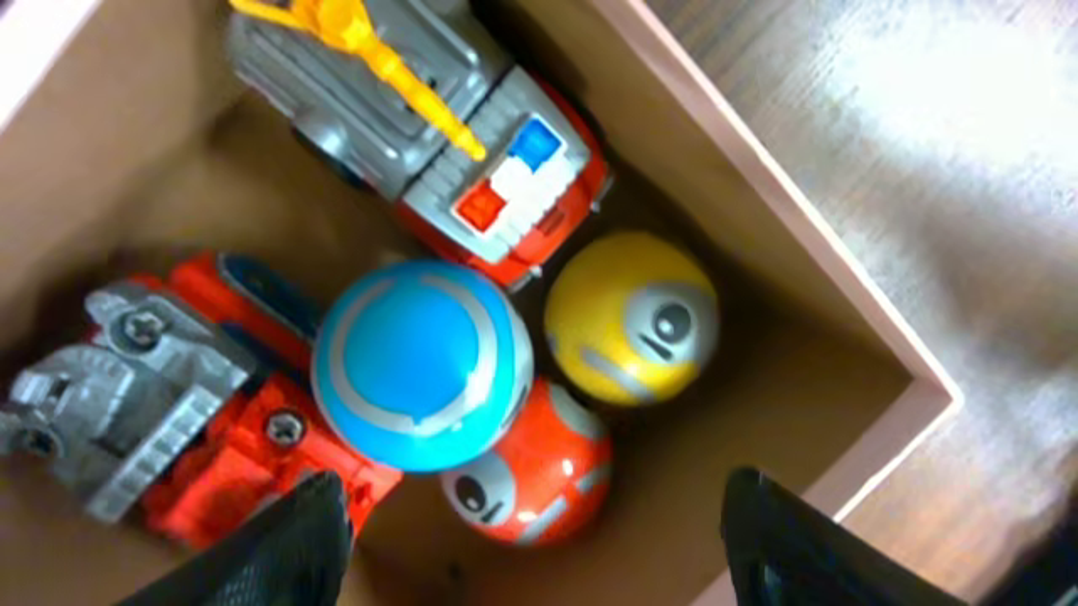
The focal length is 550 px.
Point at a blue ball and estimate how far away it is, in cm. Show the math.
Location: (421, 376)
Endpoints: (330, 309), (512, 418)
Size in pixels = sqrt((512 - 330)^2 + (418 - 309)^2) = 212 px
True size ≈ 5.5 cm
Distance = focal length * true size / size in pixels = 550 * 5.5 / 212 = 14.3 cm
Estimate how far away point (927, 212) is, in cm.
23.0
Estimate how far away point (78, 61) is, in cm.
9.8
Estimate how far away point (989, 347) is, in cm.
25.6
